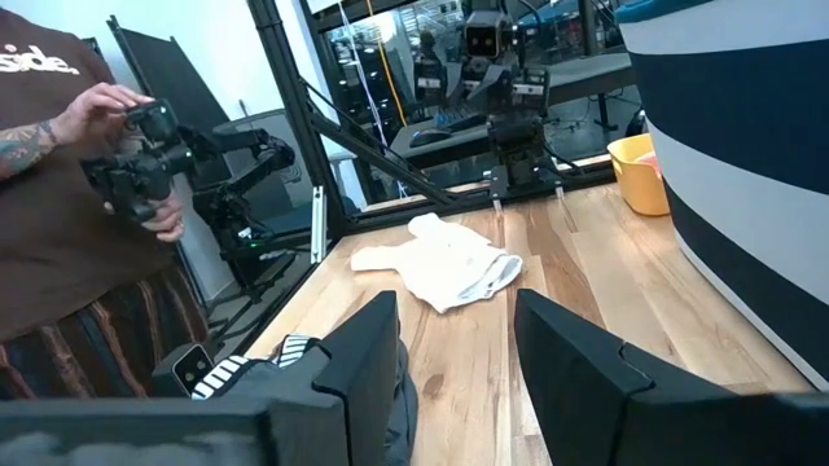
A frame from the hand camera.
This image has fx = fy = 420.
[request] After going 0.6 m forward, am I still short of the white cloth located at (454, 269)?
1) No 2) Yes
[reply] 1) No
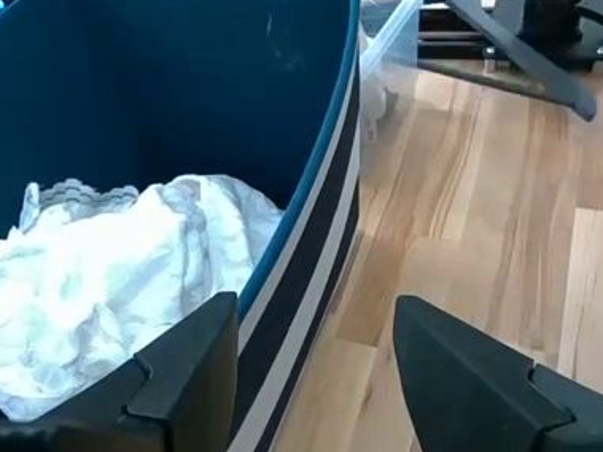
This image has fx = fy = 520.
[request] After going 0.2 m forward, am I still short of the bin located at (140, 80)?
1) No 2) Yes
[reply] 2) Yes
